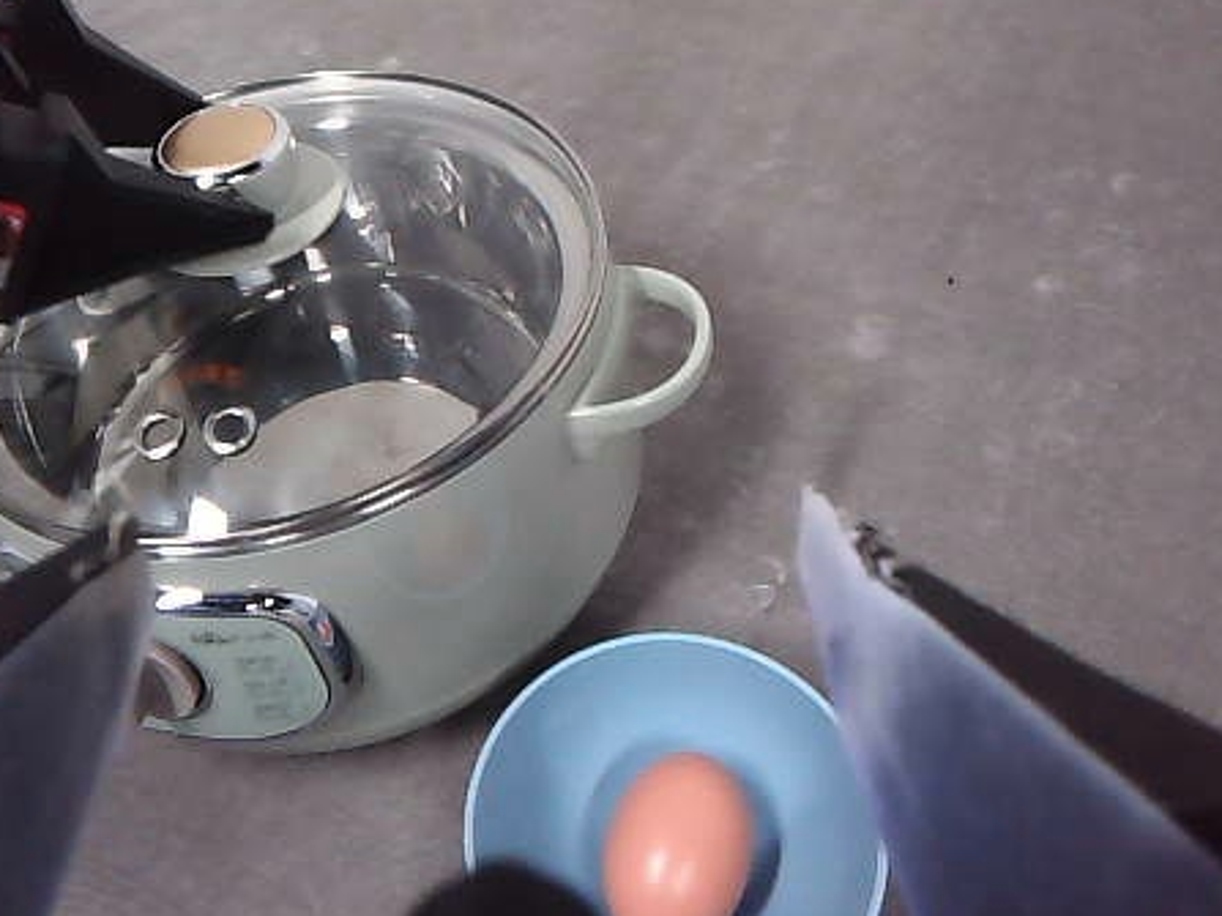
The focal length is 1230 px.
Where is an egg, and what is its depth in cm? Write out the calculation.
Position in the image: (673, 854)
Edge pixels: (607, 831), (747, 877)
Apparent size = √((747 − 607)² + (877 − 831)²) = 147 px
Physical size ≈ 4.3 cm
Depth = focal length × physical size / apparent size = 1230 × 4.3 / 147 = 36.0 cm
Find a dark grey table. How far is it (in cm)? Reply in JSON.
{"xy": [1012, 206], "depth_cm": 59.1}
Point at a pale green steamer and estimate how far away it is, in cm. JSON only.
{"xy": [531, 490], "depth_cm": 38.1}
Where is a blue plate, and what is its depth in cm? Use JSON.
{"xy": [531, 766], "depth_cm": 38.8}
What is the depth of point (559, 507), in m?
0.396
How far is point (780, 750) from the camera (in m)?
0.389
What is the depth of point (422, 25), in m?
0.796
